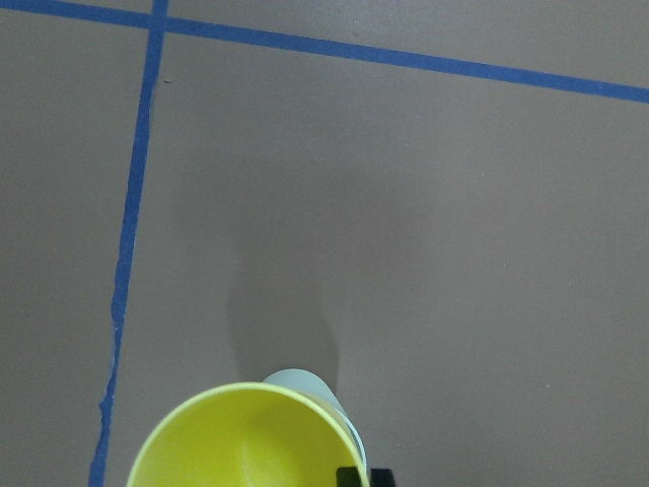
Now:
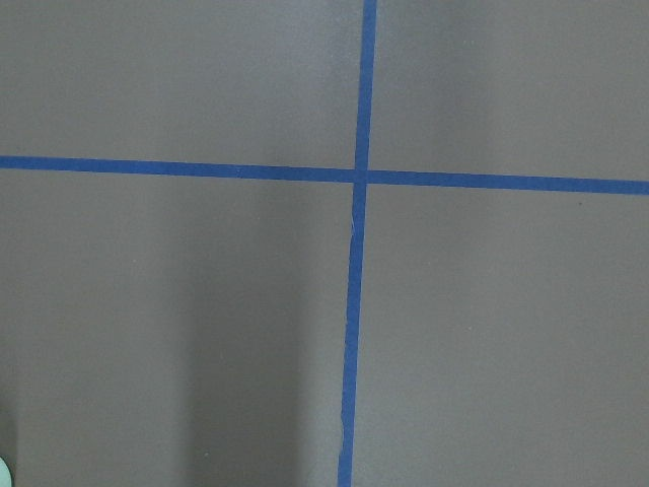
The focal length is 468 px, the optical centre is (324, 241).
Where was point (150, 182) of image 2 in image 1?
[505, 90]
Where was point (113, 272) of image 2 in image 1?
[458, 185]
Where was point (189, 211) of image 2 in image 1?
[544, 126]
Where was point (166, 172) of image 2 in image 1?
[523, 81]
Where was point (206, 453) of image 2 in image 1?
[544, 383]
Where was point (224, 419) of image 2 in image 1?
[566, 349]
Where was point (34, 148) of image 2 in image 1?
[377, 38]
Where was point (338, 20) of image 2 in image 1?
out of view
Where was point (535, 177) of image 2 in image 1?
out of view
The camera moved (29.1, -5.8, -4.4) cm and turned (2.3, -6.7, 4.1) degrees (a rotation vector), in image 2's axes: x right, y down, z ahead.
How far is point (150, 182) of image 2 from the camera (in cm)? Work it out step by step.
Same point in image 1: (505, 90)
Lens distortion: small
Corrected for the turn = (505, 90) rotated by (-2.3, 6.7, -4.1) degrees = (557, 88)
Disparity in x = 557 - 150 = 407 px
Pixels from centre = 557 - 324 = 233 px
Depth = (focal length * move right - pixels from centre * move ahead) / disparity = (468 * 29.1 - 233 * (-4.4)) / 407 = (13618.8 - (-1025.2)) / 407 = 14644 / 407 = 36.0 cm
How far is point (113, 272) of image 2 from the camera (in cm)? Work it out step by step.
Same point in image 1: (458, 185)
Lens distortion: small
Corrected for the turn = (458, 185) rotated by (-2.3, 6.7, -4.1) degrees = (515, 190)
Disparity in x = 515 - 113 = 402 px
Pixels from centre = 515 - 324 = 191 px
Depth = (focal length * move right - pixels from centre * move ahead) / disparity = (468 * 29.1 - 191 * (-4.4)) / 402 = (13618.8 - (-840.4)) / 402 = 14459.2 / 402 = 36.0 cm
